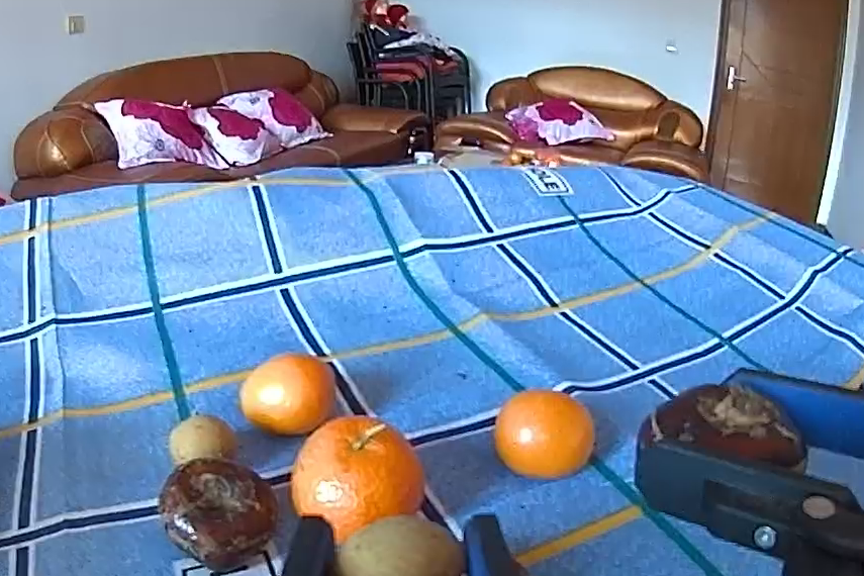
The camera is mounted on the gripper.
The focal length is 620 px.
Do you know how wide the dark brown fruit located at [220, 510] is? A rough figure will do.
4 centimeters.

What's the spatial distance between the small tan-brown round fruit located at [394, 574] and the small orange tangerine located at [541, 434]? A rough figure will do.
15 centimeters.

